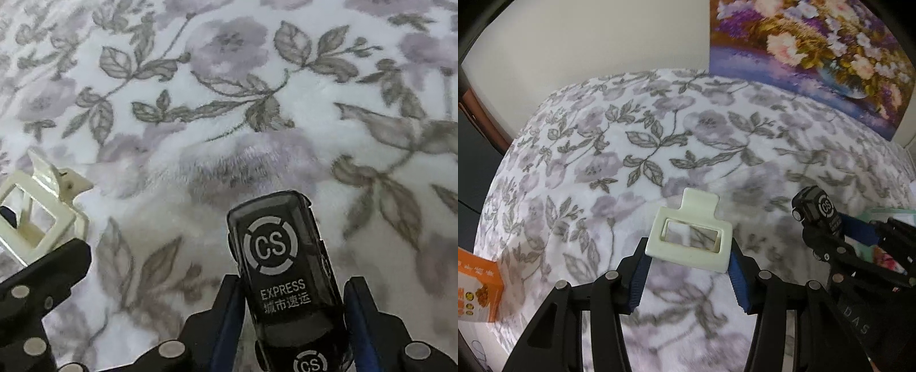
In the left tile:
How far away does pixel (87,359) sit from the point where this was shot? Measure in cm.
17.2 cm
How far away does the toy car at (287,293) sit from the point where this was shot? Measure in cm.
10.2 cm
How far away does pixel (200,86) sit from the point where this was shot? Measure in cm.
23.4 cm
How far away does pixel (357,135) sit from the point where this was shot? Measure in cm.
18.7 cm
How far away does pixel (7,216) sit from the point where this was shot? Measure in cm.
14.7 cm
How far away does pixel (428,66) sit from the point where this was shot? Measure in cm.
19.8 cm
